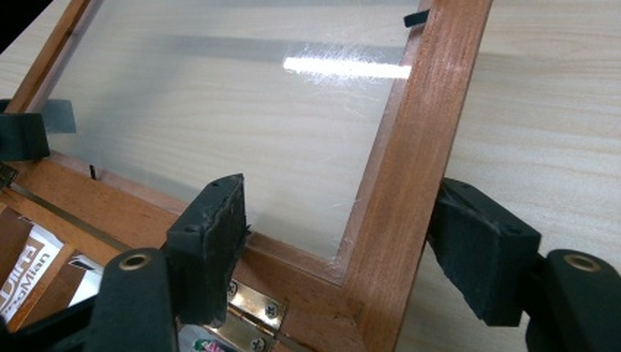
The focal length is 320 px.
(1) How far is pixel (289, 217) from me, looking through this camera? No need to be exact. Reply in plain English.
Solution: Roughly 16 centimeters.
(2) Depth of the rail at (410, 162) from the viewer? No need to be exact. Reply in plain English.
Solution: 8 centimeters.
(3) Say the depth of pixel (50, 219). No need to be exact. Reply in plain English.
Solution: Around 13 centimeters.
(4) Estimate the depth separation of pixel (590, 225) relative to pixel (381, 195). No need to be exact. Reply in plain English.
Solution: Something like 4 centimeters.
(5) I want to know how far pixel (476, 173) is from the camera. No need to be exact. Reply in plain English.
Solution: Roughly 14 centimeters.
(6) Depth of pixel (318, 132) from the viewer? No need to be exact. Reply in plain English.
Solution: Maybe 18 centimeters.
